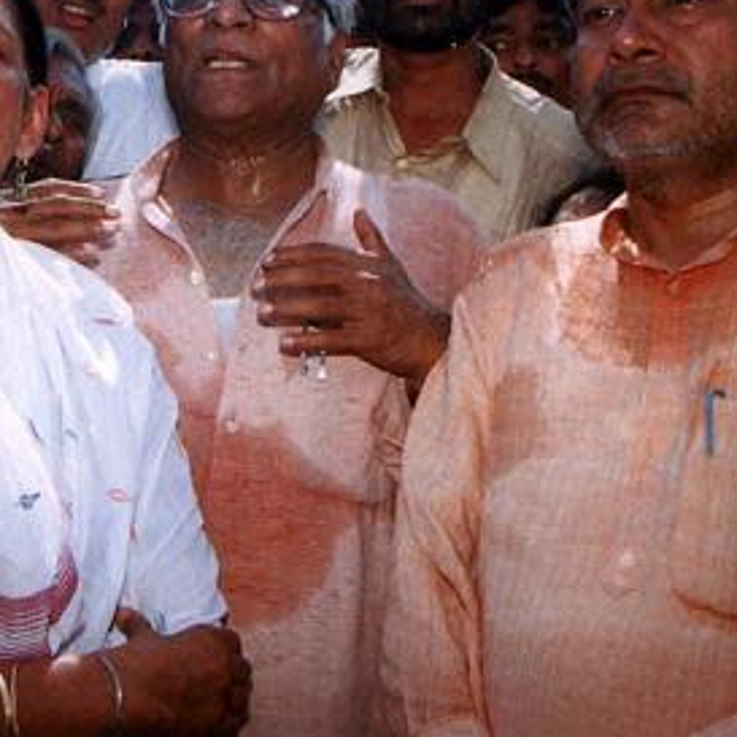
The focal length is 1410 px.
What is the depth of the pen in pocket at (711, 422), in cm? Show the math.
Endpoints: (719, 389), (707, 455)
Actual size ≈ 12.1 cm
Apparent size = √((719 − 707)² + (455 − 389)²) = 67 px
Depth = focal length × actual size / apparent size = 1410 × 12.1 / 67 = 254.6 cm
